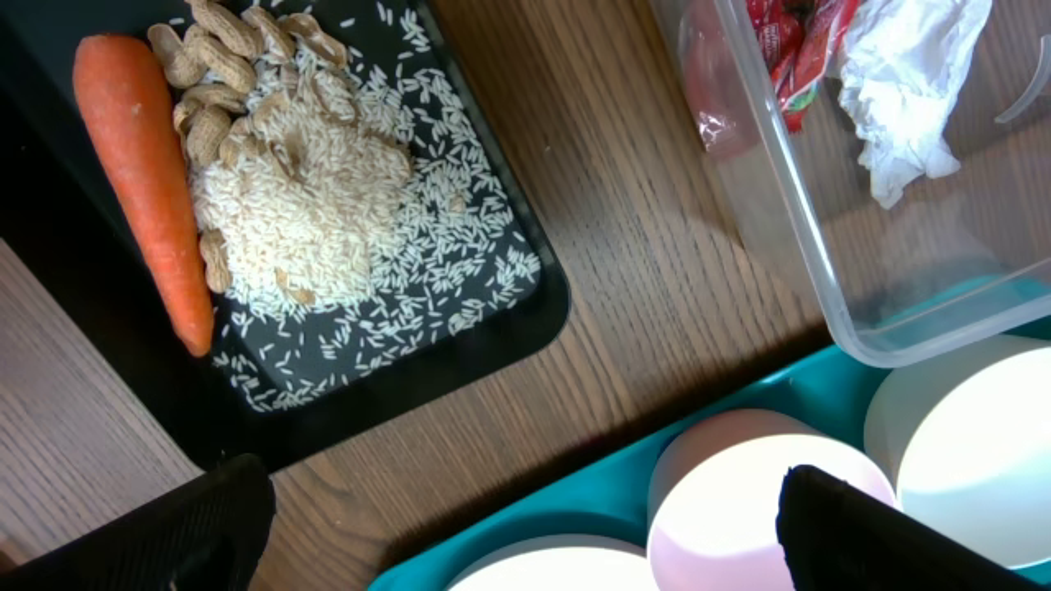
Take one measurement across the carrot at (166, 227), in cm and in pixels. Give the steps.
Actual size ~ 13.3 cm
Edge pixels: (103, 36), (207, 351)
Size in pixels = sqrt((207 - 103)**2 + (351 - 36)**2) = 332 px
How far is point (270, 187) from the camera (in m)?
0.224
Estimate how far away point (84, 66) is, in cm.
19.5
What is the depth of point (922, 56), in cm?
20.7
